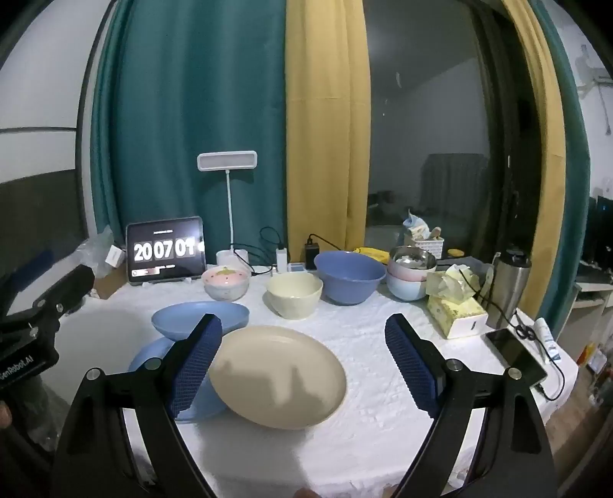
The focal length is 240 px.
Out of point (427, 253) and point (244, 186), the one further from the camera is point (244, 186).
